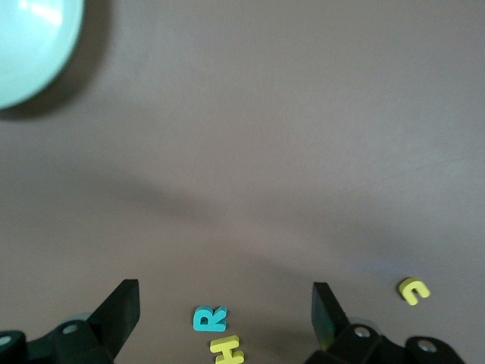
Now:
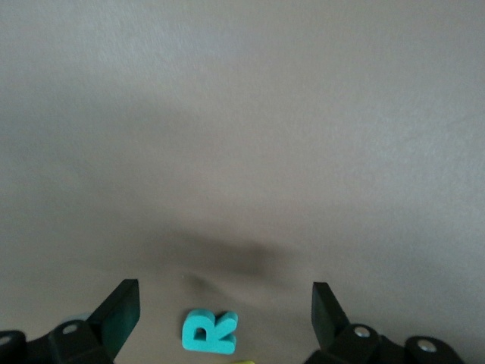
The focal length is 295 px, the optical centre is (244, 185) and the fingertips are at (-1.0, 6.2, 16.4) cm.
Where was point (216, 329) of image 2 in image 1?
[214, 317]
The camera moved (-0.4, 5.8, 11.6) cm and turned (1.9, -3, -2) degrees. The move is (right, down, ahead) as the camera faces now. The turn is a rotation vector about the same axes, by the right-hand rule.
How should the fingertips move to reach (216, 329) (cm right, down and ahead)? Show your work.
Same point in image 1: (214, 317)
Lens distortion: small
With the camera's turn undone = (214, 317) rotated by (-1.9, 3, 2) degrees = (224, 327)
Shift in x = 224 − 216 = 8 px, too small to triangulate
Estimated depth ≈ 18.3 cm
Right of the camera = (x − centre x) × depth / focal length = (216 − 244) × 18.3 / 295 = -1.7 cm
Down from the camera = (y − centre y) × depth / focal length = (329 − 185) × 18.3 / 295 = 8.9 cm
From the fingertips = (right, down, depth) − fingertips = (-1.7, 8.9, 18.3) − (-1.0, 6.2, 16.4) = (-0.7, 2.7, 1.9) cm
Between the fingers? no
